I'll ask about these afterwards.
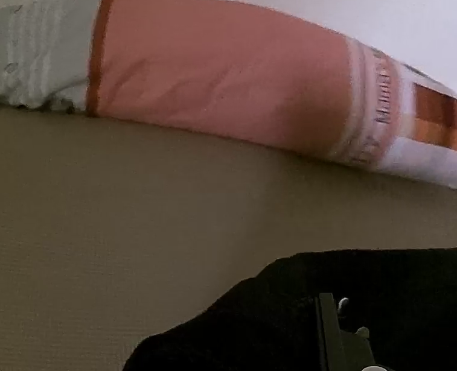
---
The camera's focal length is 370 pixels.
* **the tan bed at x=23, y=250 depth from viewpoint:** 0.25 metres.
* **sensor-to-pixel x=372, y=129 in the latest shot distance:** 0.43 metres.
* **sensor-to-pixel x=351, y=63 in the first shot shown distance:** 0.41 metres.
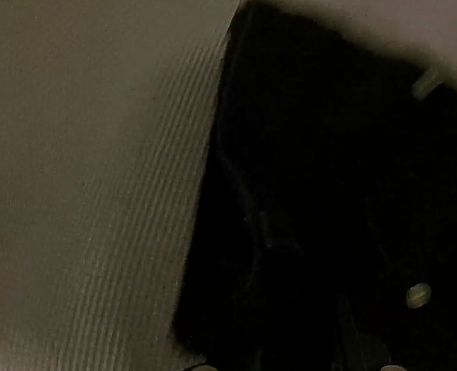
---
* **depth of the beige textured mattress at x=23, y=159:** 0.16 metres.
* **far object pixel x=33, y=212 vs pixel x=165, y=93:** Pixel x=165, y=93.
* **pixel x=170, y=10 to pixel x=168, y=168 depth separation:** 0.03 metres.
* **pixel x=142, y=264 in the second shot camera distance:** 0.16 metres.
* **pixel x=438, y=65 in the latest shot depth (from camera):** 0.24 metres.
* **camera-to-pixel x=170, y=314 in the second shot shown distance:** 0.16 metres.
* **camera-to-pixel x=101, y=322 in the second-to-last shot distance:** 0.24 metres.
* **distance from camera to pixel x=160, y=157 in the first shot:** 0.38 metres.
